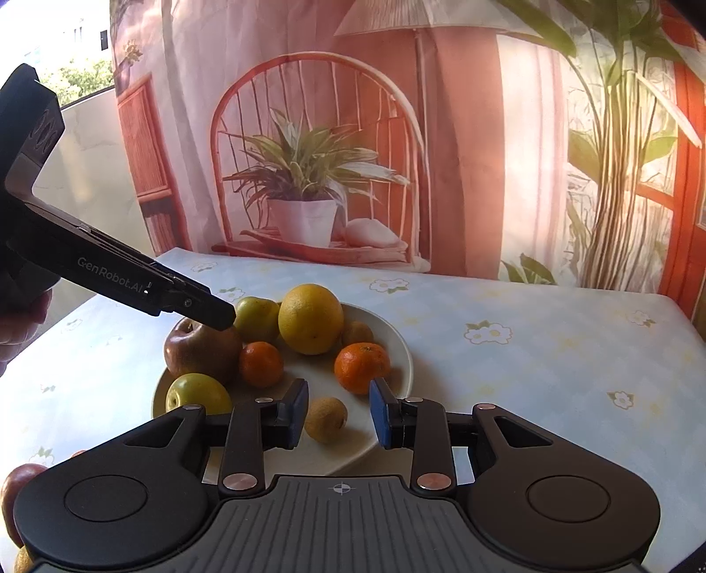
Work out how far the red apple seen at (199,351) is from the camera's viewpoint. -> 23.2 cm
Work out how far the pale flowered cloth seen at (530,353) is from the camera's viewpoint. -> 25.3 cm
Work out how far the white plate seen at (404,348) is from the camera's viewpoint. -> 24.4 cm
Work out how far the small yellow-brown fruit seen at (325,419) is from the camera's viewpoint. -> 19.6 cm
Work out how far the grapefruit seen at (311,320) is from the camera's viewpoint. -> 26.1 cm
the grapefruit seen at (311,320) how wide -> 5.5 cm
